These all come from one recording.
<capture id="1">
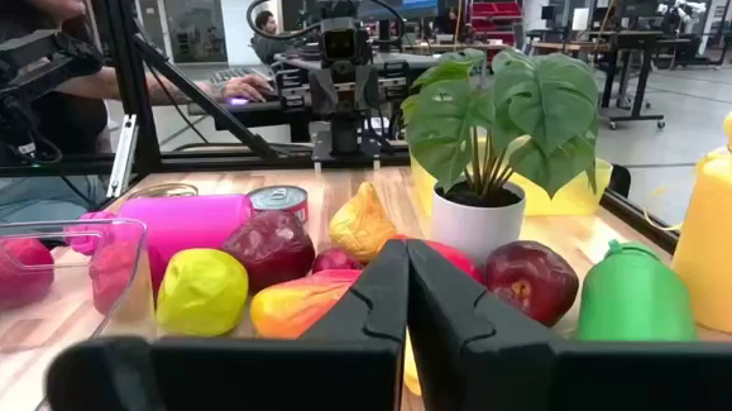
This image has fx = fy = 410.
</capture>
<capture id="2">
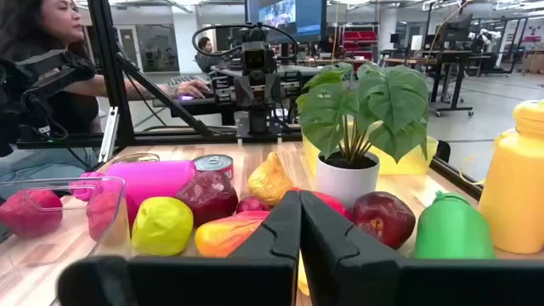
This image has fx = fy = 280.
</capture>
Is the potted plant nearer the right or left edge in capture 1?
right
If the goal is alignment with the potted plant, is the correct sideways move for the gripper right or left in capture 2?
right
